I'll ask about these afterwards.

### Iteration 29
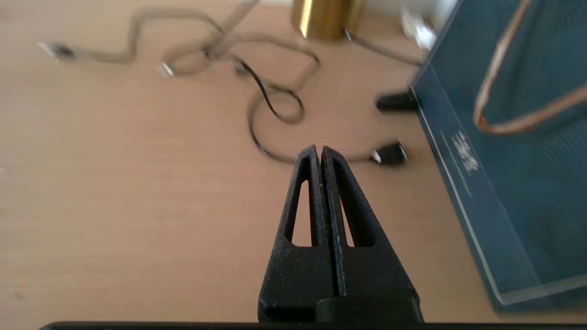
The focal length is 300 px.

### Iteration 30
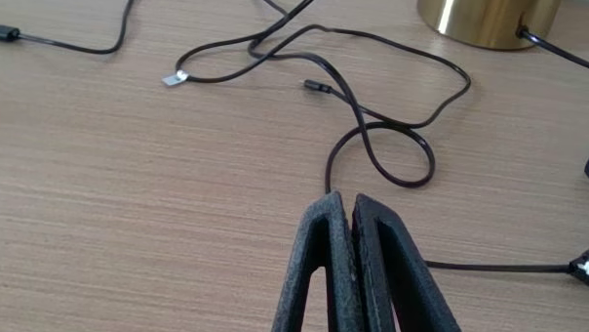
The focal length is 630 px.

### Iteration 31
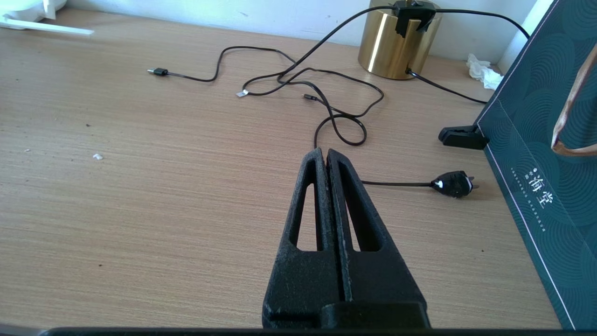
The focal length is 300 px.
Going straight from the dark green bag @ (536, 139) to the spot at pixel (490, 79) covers 9.8 inches.
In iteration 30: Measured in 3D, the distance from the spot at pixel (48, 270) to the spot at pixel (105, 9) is 11.0 inches.
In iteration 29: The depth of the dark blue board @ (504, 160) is 11.0 inches.
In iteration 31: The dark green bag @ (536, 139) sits 13.0 inches from the camera.
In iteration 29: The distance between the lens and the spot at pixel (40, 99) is 13.9 inches.
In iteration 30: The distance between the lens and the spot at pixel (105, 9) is 21.2 inches.
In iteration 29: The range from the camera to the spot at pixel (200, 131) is 14.1 inches.
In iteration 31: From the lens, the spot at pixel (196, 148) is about 14.8 inches away.
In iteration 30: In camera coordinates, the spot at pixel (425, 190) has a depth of 16.0 inches.
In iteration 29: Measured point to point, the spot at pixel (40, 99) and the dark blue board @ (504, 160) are 20.3 inches apart.
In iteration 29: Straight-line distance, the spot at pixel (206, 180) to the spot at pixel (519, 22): 13.0 inches.
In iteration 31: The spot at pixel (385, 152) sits 15.9 inches from the camera.
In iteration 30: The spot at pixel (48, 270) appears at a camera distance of 13.1 inches.
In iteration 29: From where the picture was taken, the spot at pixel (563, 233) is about 8.8 inches away.
